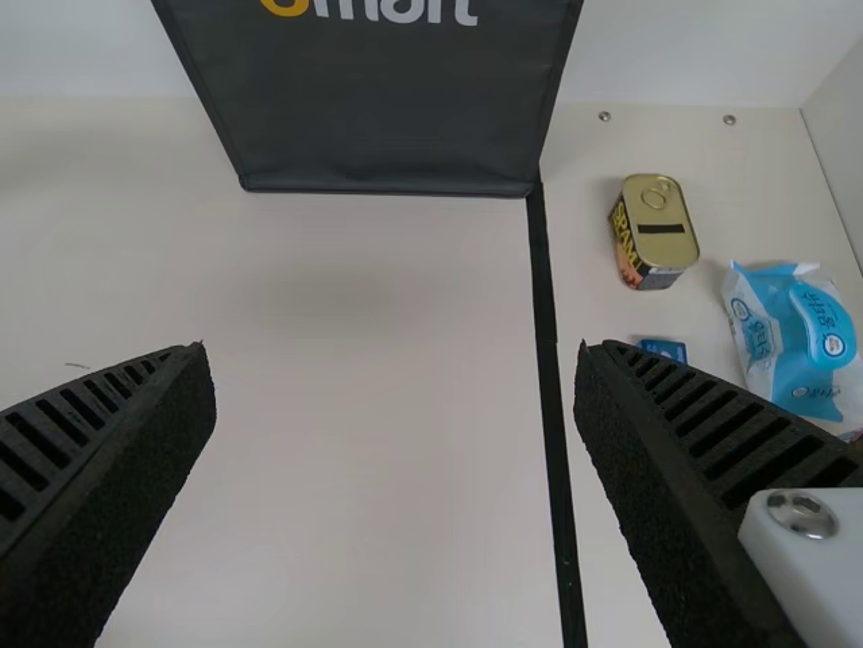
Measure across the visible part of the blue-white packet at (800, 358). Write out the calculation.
Physical size ≈ 13.4 cm
Endpoints: (777, 265), (815, 417)
Size in the image = √((815 − 777)² + (417 − 265)²) = 157 px
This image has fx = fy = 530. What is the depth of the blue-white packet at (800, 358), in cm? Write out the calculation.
Depth = focal length × physical size ÷ size in the image = 530 × 13.4 ÷ 157 = 45.2 cm
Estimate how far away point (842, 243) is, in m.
0.522
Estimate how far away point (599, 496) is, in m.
0.417
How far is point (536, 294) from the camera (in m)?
0.490
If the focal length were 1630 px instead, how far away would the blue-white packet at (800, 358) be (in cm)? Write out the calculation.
Depth = focal length × physical size ÷ size in the image = 1630 × 13.4 ÷ 157 = 139.1 cm
